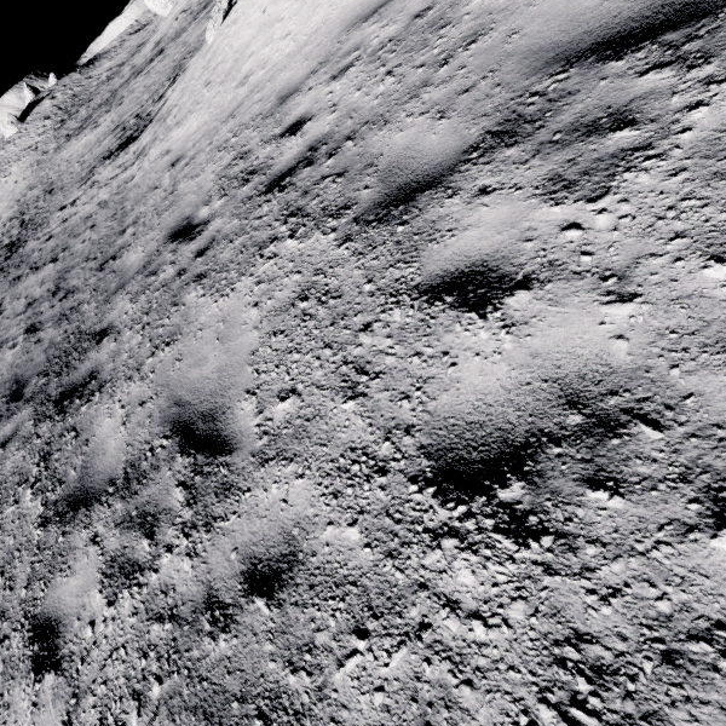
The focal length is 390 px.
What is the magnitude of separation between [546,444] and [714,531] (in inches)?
23.0

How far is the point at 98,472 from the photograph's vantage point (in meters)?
3.83

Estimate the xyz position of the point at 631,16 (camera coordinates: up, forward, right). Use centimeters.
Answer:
(224, 243, 173)

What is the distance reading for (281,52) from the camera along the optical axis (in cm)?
694

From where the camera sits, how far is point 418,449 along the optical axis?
2027 mm

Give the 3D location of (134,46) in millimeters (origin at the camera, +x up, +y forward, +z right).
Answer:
(41265, 49857, -29696)

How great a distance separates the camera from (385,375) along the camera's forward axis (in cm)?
235

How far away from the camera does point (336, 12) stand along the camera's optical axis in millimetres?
5945

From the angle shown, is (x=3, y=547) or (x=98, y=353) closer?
(x=3, y=547)

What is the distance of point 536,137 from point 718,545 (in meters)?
2.38

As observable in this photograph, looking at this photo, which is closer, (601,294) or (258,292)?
(601,294)

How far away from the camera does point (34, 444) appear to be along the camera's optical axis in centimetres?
508

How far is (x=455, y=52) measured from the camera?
11.3ft

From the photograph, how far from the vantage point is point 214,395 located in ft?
10.8

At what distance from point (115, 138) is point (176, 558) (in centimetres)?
2400

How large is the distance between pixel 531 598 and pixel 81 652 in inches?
124

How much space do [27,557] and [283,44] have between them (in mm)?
8537

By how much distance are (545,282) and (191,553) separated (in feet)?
9.08

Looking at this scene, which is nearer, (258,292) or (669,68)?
(669,68)

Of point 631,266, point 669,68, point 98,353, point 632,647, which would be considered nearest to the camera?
point 632,647

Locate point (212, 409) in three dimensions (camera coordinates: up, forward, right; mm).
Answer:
(-382, 3211, -1239)

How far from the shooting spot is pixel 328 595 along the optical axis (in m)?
1.96

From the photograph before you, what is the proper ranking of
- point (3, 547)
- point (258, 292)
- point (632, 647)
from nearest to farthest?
point (632, 647), point (258, 292), point (3, 547)
